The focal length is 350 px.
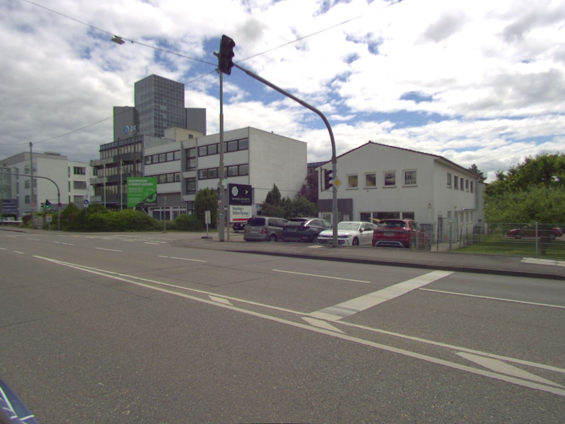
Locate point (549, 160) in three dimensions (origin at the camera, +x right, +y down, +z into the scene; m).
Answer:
(17.93, -3.33, 23.83)

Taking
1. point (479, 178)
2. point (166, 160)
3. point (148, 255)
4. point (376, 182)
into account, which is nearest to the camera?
point (148, 255)

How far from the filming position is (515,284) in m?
7.91

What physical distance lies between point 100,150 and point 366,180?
62.1 metres

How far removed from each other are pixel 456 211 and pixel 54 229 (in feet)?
141

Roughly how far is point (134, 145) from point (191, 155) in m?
12.2

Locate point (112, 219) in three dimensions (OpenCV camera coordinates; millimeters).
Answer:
(-16269, 734, 33559)

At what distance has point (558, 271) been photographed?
29.2ft

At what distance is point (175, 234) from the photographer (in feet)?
111

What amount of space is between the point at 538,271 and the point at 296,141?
50.7 metres

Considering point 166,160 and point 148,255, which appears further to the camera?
point 166,160

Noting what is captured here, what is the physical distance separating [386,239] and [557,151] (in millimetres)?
17771

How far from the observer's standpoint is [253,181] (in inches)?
1924

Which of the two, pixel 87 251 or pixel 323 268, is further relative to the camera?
pixel 87 251

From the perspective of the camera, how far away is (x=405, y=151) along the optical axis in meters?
29.8

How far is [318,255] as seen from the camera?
1303 cm

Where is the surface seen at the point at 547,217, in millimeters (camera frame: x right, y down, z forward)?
(10981, 214, 14737)

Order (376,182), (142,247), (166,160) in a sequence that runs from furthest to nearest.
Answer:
(166,160)
(376,182)
(142,247)

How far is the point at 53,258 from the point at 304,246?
9.93 meters

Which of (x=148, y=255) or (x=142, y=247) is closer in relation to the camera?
(x=148, y=255)

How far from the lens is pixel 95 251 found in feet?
52.9

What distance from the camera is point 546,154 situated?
24.5 meters

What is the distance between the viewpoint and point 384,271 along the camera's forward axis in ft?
32.0
